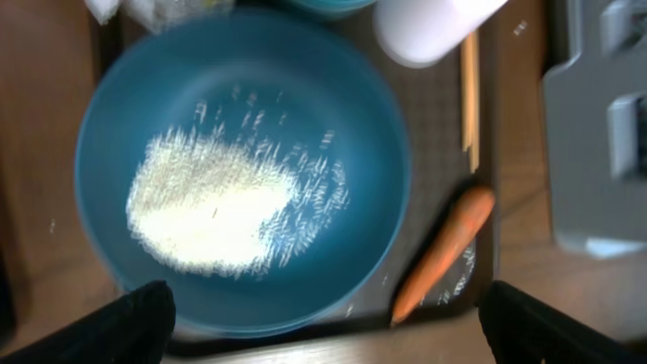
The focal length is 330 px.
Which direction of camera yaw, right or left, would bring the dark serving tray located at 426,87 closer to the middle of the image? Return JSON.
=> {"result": "right"}
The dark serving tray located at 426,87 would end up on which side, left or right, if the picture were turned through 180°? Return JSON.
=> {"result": "left"}
